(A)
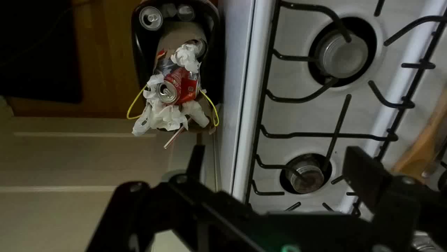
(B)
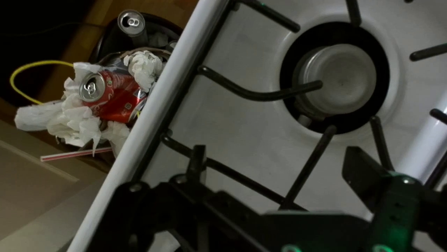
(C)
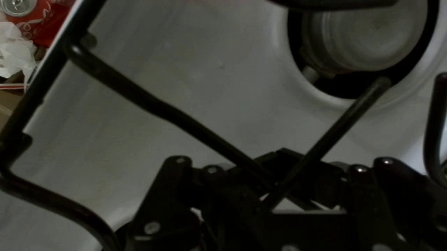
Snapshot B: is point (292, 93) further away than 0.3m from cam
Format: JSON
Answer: {"answer": false}
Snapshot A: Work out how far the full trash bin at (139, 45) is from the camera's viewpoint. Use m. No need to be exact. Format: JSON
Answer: {"answer_m": 0.65}
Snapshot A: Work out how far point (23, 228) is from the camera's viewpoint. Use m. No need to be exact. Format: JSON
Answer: {"answer_m": 0.78}
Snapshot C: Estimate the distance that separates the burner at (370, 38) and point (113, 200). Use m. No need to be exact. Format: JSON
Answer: {"answer_m": 0.19}
